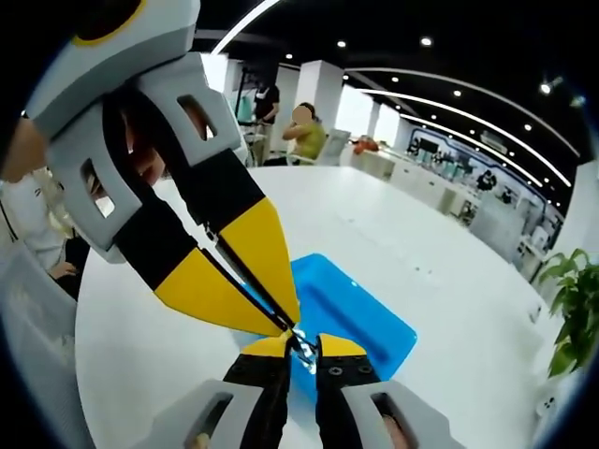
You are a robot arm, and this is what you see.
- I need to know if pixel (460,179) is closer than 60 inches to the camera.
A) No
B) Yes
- A
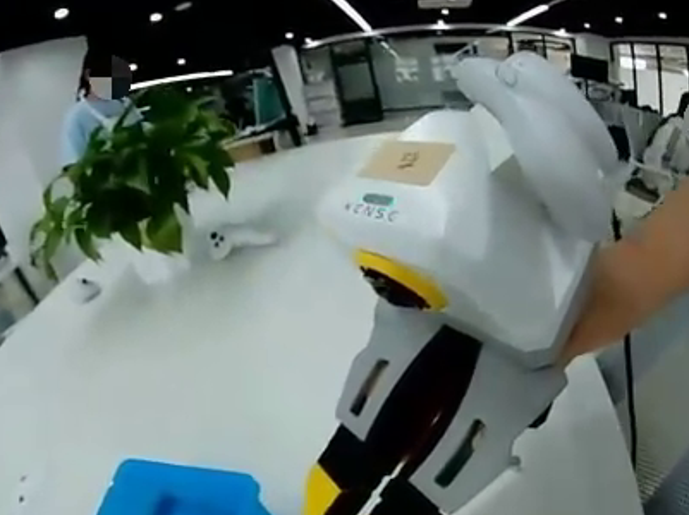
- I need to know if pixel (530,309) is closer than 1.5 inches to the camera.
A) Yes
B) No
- B
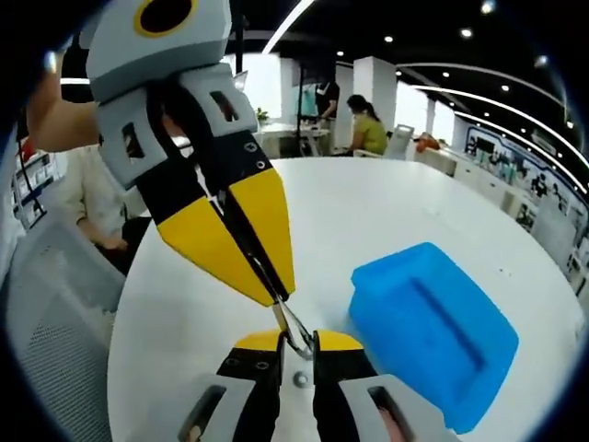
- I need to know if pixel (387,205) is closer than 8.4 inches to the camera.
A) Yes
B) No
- B
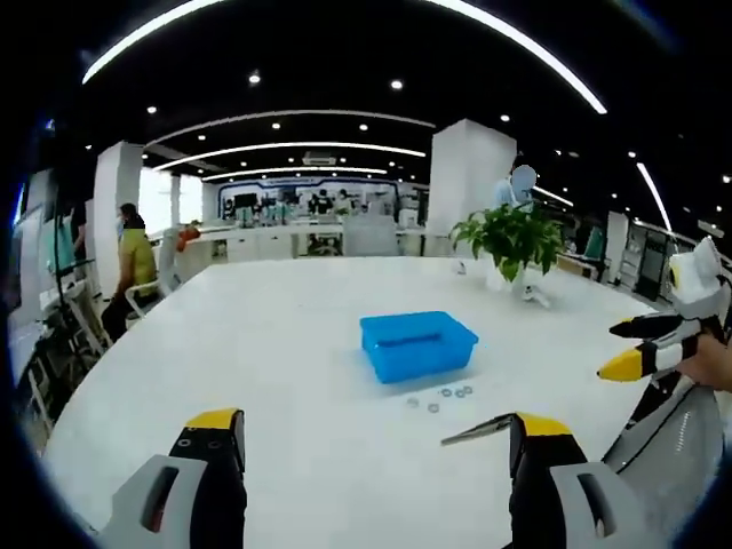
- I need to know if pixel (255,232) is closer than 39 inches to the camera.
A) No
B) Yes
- A
